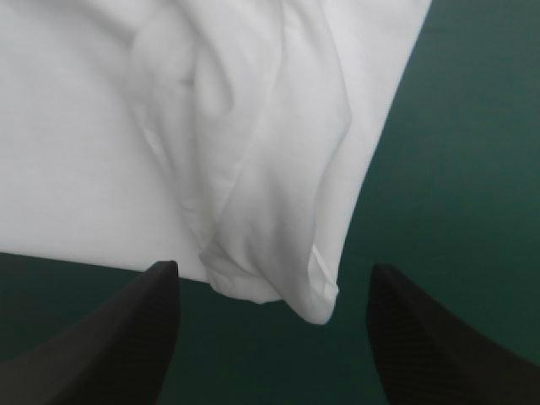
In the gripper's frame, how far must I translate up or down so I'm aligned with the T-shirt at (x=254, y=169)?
1.0 in up
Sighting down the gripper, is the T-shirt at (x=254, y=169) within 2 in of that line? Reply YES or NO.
YES
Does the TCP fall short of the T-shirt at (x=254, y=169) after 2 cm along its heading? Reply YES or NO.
YES
